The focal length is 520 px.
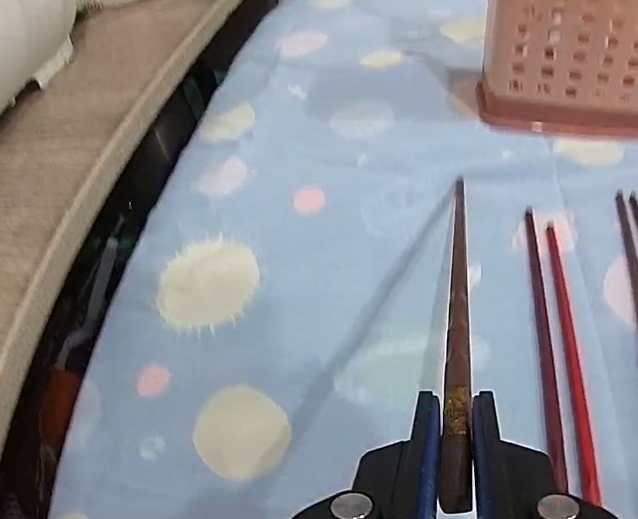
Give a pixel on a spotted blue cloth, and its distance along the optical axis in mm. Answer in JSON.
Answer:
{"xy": [302, 247], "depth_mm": 294}

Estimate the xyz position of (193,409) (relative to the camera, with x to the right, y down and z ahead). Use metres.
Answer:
(-0.064, 0.071, 0.244)

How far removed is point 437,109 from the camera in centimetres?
35.5

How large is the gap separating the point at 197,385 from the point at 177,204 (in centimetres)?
13.1

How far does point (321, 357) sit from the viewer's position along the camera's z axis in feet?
0.82

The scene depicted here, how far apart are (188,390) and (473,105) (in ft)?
0.89

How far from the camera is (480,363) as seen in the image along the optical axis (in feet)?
0.77

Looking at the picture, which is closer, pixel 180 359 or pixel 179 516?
pixel 179 516

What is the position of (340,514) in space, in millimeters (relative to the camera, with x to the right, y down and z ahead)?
(2, 39, 73)

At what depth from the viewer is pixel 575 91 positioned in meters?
0.30

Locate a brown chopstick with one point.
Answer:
(456, 306)

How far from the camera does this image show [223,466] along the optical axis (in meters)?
0.23

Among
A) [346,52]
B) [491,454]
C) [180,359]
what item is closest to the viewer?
[491,454]

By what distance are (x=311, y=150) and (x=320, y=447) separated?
7.79 inches

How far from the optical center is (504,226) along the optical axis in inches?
11.08

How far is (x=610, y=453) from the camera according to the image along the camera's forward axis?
194mm

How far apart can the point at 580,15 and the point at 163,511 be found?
34.9 centimetres

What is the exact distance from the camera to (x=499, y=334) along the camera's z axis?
0.24 meters

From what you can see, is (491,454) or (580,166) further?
(580,166)
